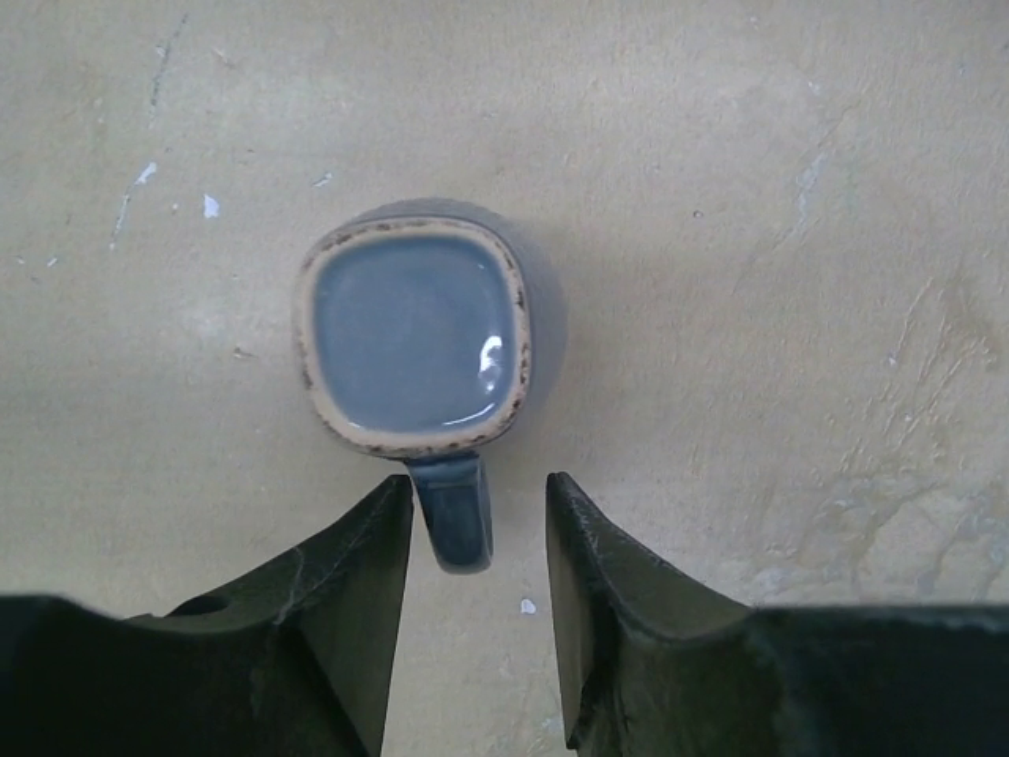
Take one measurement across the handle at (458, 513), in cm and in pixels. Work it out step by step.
True size ≈ 1.5 cm
Edges: (426, 520), (489, 507)
Size in pixels = √((489 - 426)² + (520 - 507)²) = 64 px
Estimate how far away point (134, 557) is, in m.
0.203
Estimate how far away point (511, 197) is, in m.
0.192
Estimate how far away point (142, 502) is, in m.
0.201
